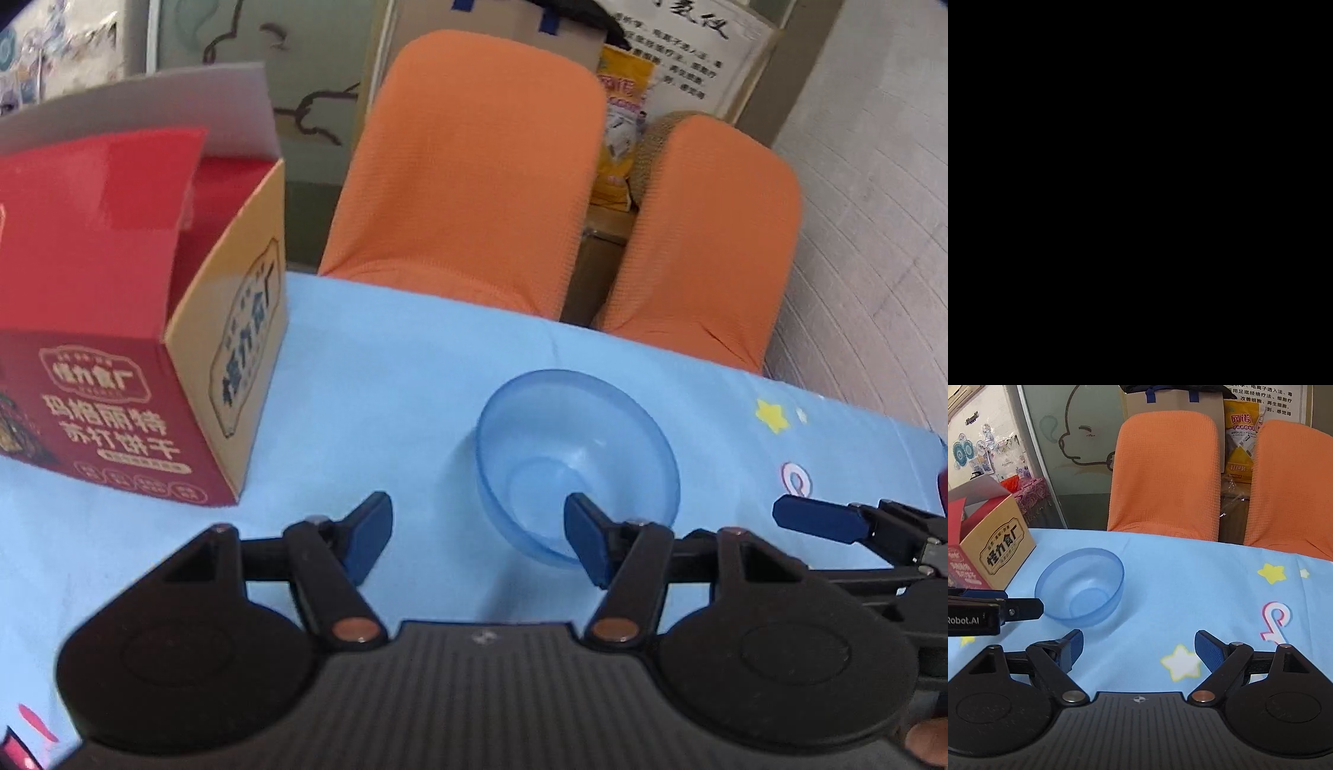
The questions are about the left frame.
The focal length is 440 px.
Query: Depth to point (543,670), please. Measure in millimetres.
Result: 51 millimetres
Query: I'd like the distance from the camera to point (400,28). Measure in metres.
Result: 0.629 metres
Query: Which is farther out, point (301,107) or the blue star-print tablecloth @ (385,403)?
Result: Point (301,107)
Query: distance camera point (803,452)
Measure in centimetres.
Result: 29.5 centimetres
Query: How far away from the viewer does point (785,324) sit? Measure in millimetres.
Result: 861 millimetres
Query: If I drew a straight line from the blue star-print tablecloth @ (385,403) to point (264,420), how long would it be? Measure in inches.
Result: 2.5 inches
